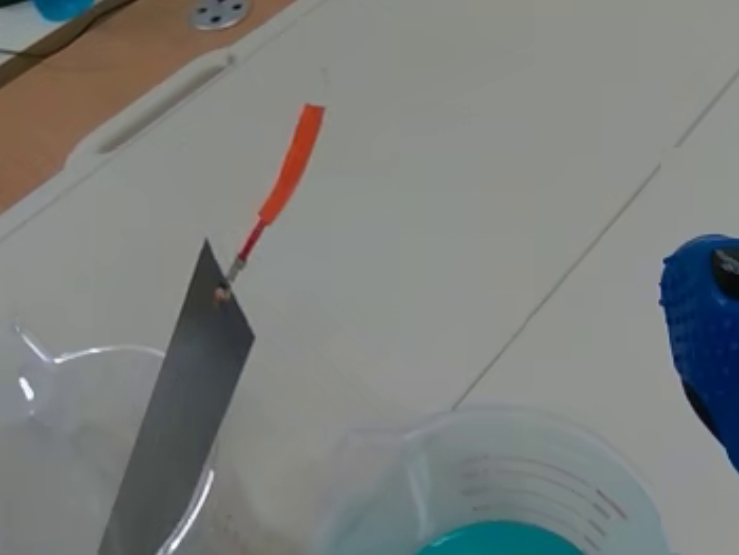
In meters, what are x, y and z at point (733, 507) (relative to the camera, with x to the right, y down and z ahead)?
(0.132, 0.083, 0.296)

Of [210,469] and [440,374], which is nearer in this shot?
[210,469]

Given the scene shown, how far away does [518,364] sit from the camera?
0.348 m

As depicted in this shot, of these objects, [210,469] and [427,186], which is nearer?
[210,469]

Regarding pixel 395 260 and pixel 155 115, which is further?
pixel 155 115

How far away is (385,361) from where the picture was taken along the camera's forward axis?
360 mm

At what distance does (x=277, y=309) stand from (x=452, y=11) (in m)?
0.239

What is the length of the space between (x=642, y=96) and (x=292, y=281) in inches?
8.44

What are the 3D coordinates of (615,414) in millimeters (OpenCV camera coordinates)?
(98, 54, 327)

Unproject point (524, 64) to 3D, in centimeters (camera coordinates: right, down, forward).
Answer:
(9.0, -12.3, 47.0)

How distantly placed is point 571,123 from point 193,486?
0.289 metres

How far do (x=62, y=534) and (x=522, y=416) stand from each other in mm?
200

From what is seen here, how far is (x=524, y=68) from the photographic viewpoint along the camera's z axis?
1.532 ft

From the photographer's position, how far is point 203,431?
0.762 feet

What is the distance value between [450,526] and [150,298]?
197 millimetres

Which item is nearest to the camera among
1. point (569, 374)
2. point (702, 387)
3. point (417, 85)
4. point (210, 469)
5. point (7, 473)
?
point (702, 387)

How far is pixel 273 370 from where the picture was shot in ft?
1.205

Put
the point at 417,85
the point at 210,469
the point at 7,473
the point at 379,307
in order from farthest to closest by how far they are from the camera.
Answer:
1. the point at 417,85
2. the point at 379,307
3. the point at 7,473
4. the point at 210,469

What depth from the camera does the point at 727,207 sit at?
1.252 feet

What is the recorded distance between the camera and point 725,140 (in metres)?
0.408

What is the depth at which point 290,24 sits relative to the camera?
0.522 m

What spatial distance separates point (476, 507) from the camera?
27.1 centimetres

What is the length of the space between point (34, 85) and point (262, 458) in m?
0.716
